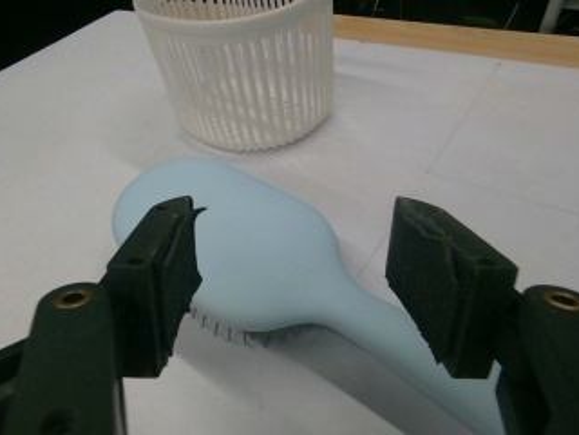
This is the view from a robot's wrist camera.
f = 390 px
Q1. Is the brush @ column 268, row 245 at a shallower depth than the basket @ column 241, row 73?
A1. Yes

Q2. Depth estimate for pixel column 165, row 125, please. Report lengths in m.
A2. 0.31 m

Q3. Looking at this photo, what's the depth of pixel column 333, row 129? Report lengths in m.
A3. 0.28 m

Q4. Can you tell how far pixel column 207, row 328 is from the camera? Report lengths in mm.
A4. 185 mm

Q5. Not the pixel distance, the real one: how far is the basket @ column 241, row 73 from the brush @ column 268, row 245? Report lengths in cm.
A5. 11 cm

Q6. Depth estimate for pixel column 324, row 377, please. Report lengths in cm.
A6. 16 cm

